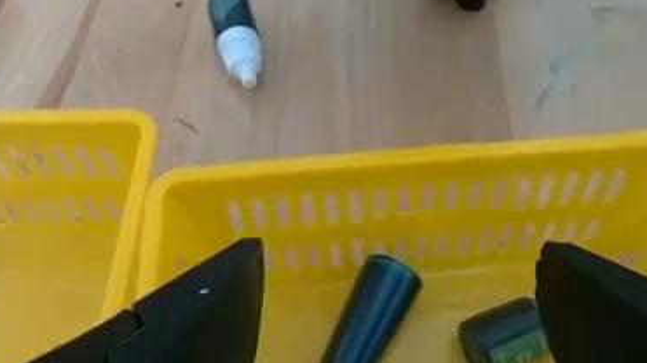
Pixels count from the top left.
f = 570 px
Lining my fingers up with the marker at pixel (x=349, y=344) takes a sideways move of 0.9cm to the left.
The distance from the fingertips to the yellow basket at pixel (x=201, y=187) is 6.4cm.
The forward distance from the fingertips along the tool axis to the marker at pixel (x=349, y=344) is 4.2cm.
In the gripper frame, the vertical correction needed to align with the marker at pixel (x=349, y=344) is 5.3cm down.
